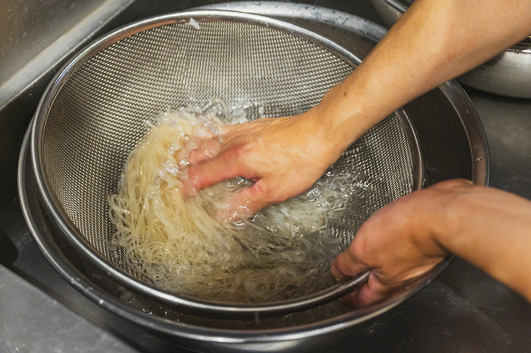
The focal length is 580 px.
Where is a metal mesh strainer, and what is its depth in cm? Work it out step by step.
Position in the image: (181, 80)
Endpoints: (34, 133), (400, 111)
Span in pixels = sqrt((400 - 34)**2 + (133 - 111)**2) = 367 px
Physical span ~ 37.6 cm
Distance = focal length * physical span / span in pixels = 580 * 37.6 / 367 = 59.4 cm
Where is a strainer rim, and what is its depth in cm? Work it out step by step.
Position in the image: (92, 252)
Endpoints: (122, 27), (225, 314)
Span in pixels = sqrt((225 - 122)**2 + (314 - 27)**2) = 305 px
Physical span ~ 25.2 cm
Distance = focal length * physical span / span in pixels = 580 * 25.2 / 305 = 47.9 cm
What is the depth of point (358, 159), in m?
0.605
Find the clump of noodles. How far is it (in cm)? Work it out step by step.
Position in the image: (211, 240)
Endpoints: (119, 188), (333, 279)
Span in pixels = sqrt((333 - 119)**2 + (279 - 188)**2) = 233 px
Physical span ~ 23.1 cm
Distance = focal length * physical span / span in pixels = 580 * 23.1 / 233 = 57.5 cm
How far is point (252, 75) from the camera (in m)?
0.634
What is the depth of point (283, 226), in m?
0.576
